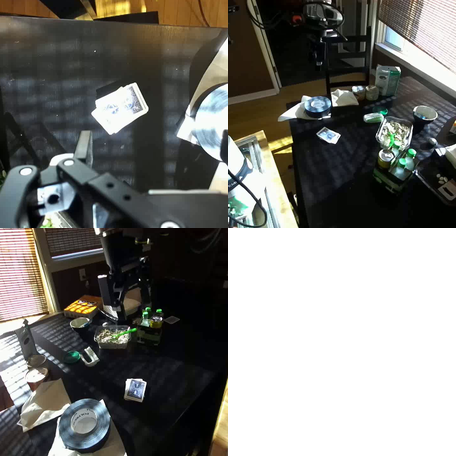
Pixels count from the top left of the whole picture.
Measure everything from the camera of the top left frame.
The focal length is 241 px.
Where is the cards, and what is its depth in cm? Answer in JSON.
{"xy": [119, 109], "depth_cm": 51.0}
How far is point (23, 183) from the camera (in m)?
0.100
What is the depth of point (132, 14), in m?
1.285
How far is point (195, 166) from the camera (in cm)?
51.8
